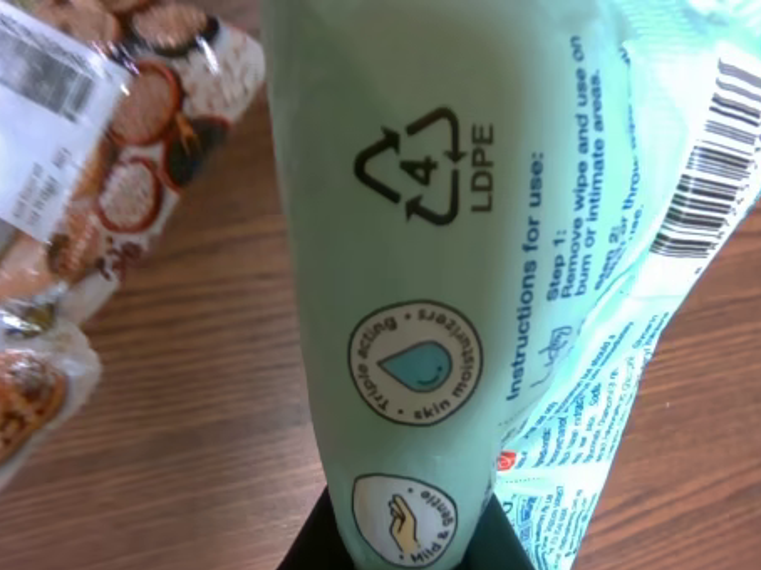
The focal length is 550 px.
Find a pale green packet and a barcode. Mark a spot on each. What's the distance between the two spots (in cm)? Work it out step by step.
Pale green packet: pixel (535, 145), depth ≈ 5.1 cm
Barcode: pixel (25, 64), depth ≈ 12.4 cm
Difference in the image plane ≈ 10.8 cm
Depth difference = 12.4 - 5.1 = 7.3 cm
Distance = sqrt(difference in the image plane^2 + depth difference^2) = sqrt(10.8^2 + 7.3^2) = 13.0 cm
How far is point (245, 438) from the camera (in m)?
0.210
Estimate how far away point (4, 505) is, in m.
0.200
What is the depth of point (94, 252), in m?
0.144
